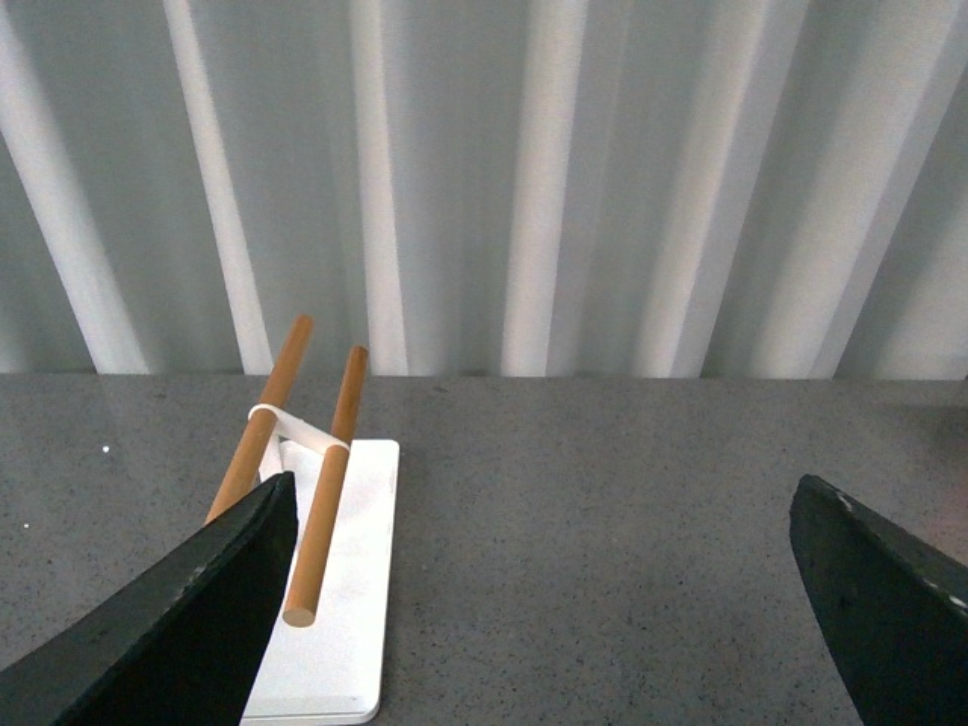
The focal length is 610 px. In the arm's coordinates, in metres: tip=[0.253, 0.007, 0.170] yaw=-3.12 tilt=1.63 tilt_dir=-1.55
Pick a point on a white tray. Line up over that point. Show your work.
White tray: pixel (321, 669)
Spot straight below the gripper: below the picture
Gap right in the picture ≈ -0.099 m
Gap up in the picture ≈ 0.164 m
Picture right, in the arm's axes = (cos(yaw), sin(yaw)) = (cos(-3.12), sin(-3.12)) = (-1.000, -0.022)
Picture up, in the arm's axes = (-sin(yaw), cos(yaw)) = (0.022, -1.000)
Move = gap right × picture right + gap up × picture up = -0.099 × (-1.000, -0.022) + 0.164 × (0.022, -1.000) = (0.103, -0.162) m
Target = tip + move = (0.253, 0.007) + (0.103, -0.162) = (0.356, -0.155) m
Distance to move = √(0.103² + (-0.162)²) = 0.192 m
Lined up before the move (within 0.02 m)? 0.192 ≥ 0.02, so no
